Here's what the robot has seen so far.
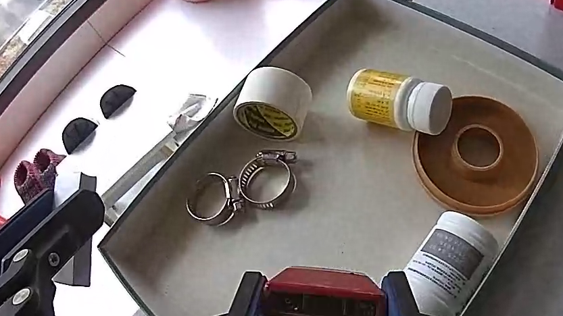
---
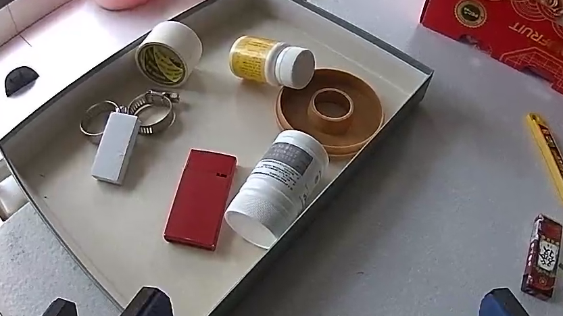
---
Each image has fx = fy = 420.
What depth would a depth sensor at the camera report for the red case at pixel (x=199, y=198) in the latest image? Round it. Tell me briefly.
Somewhere near 26 cm.
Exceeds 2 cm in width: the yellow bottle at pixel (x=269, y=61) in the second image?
Yes.
